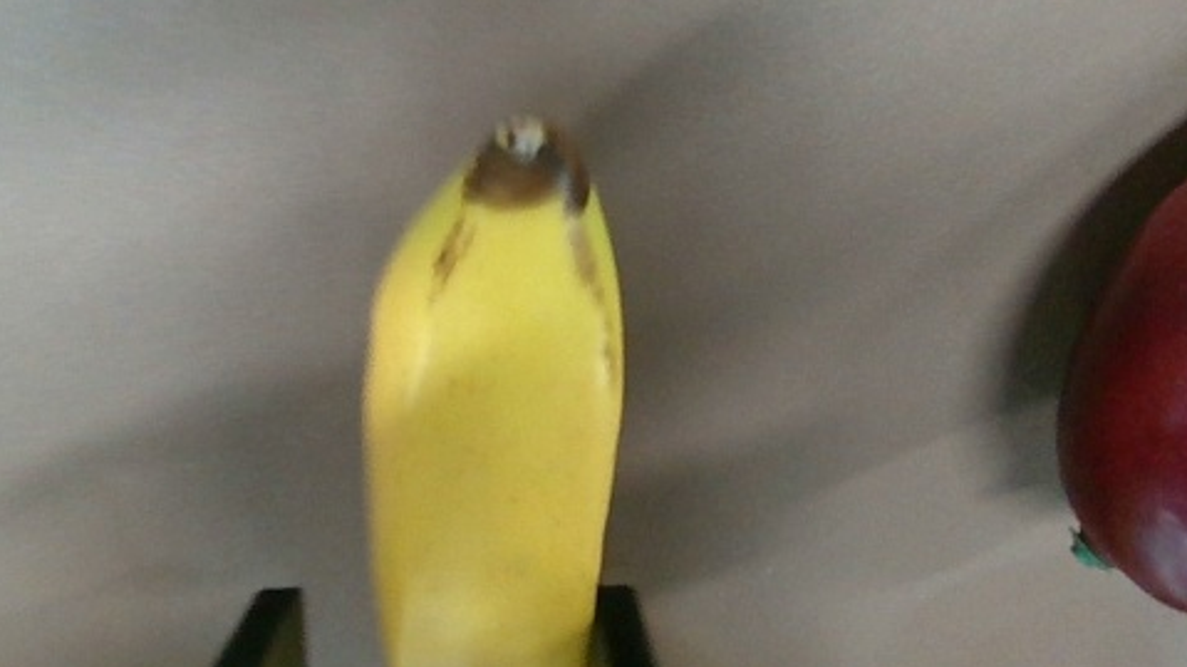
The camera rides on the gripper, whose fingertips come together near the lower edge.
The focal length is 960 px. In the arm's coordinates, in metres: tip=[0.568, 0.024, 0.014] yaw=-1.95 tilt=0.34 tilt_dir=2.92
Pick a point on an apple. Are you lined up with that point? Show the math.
Apple: pixel (1175, 415)
Spot straight below the gripper: (448, 639)
Offset right in the picture ≈ 0.106 m
Offset up in the picture ≈ 0.049 m
Picture right, in the arm's axes = (cos(yaw), sin(yaw)) = (cos(-1.95), sin(-1.95)) = (-0.370, -0.929)
Picture up, in the arm's axes = (-sin(yaw), cos(yaw)) = (0.929, -0.370)
Move = offset right × picture right + offset up × picture up = 0.106 × (-0.370, -0.929) + 0.049 × (0.929, -0.370) = (0.006, -0.117) m
New position = tip + move = (0.568, 0.024) + (0.006, -0.117) = (0.574, -0.093) m
Length of the move = √(0.006² + (-0.117)²) = 0.117 m
Lined up (within 0.02 m)? 0.117 ≥ 0.02, so no
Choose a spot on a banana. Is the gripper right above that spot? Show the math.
Banana: pixel (491, 388)
Spot straight below the gripper: (448, 639)
Offset right in the picture ≈ 0.008 m
Offset up in the picture ≈ 0.060 m
Picture right, in the arm's axes = (cos(yaw), sin(yaw)) = (cos(-1.95), sin(-1.95)) = (-0.370, -0.929)
Picture up, in the arm's axes = (-sin(yaw), cos(yaw)) = (0.929, -0.370)
Move = offset right × picture right + offset up × picture up = 0.008 × (-0.370, -0.929) + 0.060 × (0.929, -0.370) = (0.053, -0.030) m
New position = tip + move = (0.568, 0.024) + (0.053, -0.030) = (0.621, -0.006) m
Length of the move = √(0.053² + (-0.030)²) = 0.061 m
Lined up (within 0.02 m)? 0.061 ≥ 0.02, so no
